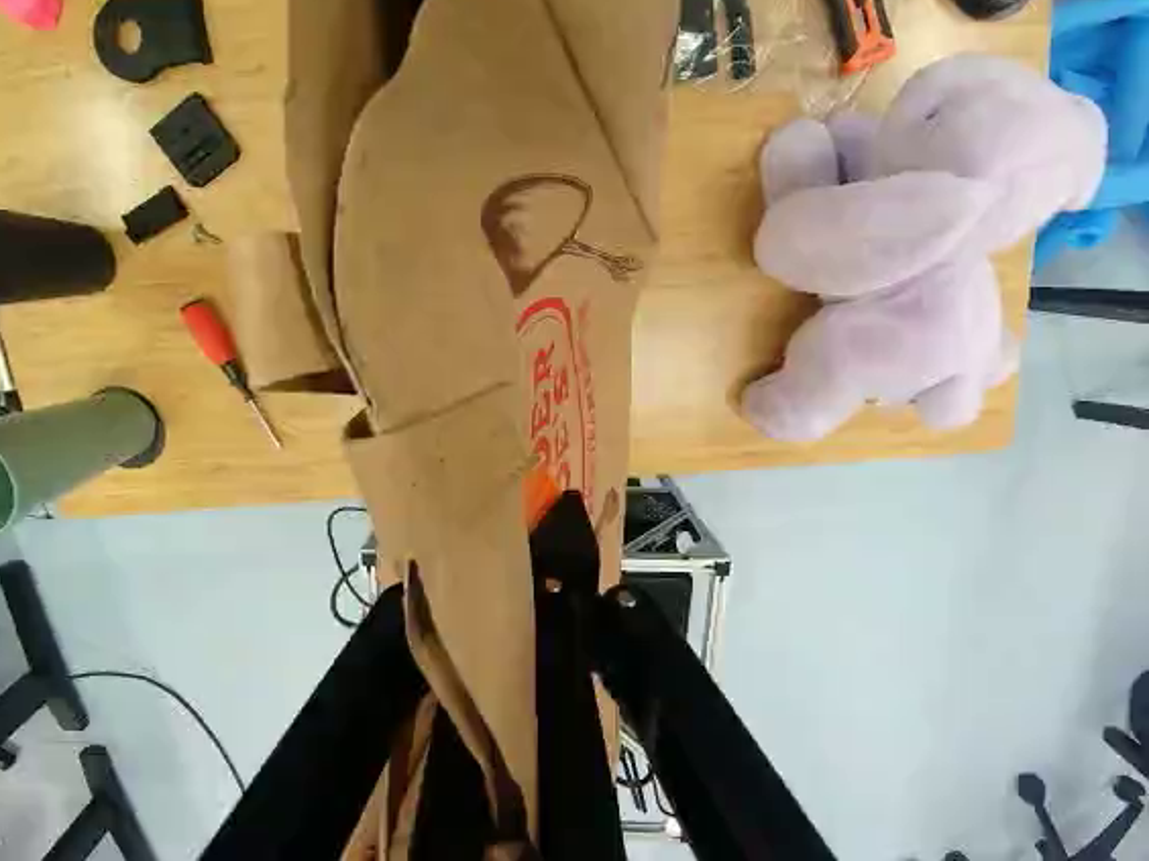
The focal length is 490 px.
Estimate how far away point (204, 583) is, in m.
1.39
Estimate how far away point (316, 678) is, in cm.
144.3
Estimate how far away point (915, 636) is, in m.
1.31
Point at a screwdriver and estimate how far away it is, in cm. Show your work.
Position in the image: (204, 322)
Edges: (192, 302), (280, 449)
Size in the image = sqrt((280 - 192)**2 + (449 - 302)**2) = 171 px
True size ~ 17.0 cm
Distance = focal length * true size / size in the image = 490 * 17.0 / 171 = 48.7 cm
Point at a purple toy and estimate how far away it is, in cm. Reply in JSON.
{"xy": [893, 208], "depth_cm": 30.7}
